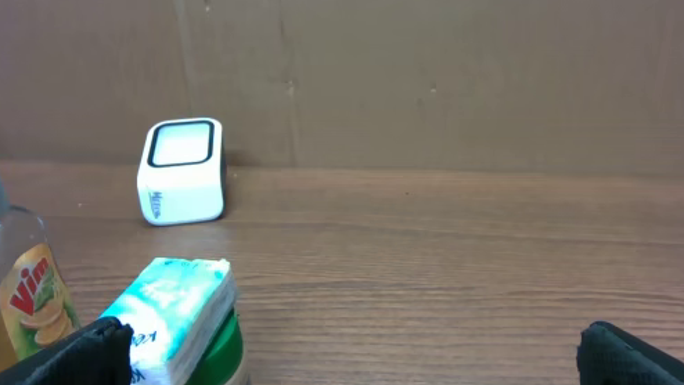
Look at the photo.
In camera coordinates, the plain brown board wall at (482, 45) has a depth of 54cm.
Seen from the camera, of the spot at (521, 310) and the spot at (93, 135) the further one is the spot at (93, 135).
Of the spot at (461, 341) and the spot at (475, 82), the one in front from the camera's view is the spot at (461, 341).
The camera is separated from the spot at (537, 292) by 38cm.
